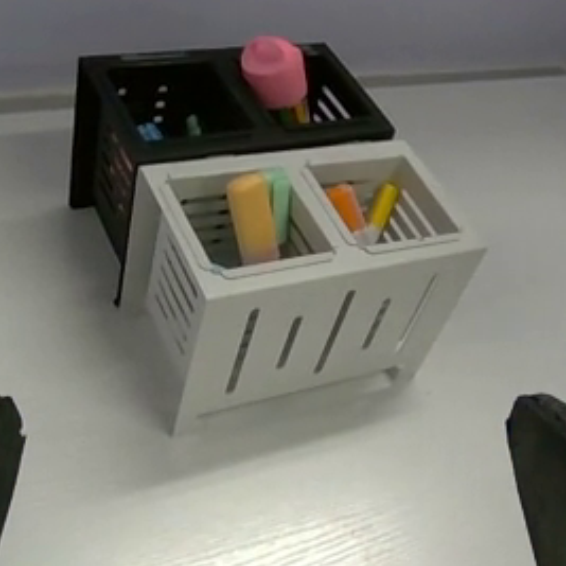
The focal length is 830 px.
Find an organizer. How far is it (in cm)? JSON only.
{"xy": [342, 308], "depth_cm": 48.9}
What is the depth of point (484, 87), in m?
0.892
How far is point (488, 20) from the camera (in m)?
0.894
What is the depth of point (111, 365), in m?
0.539
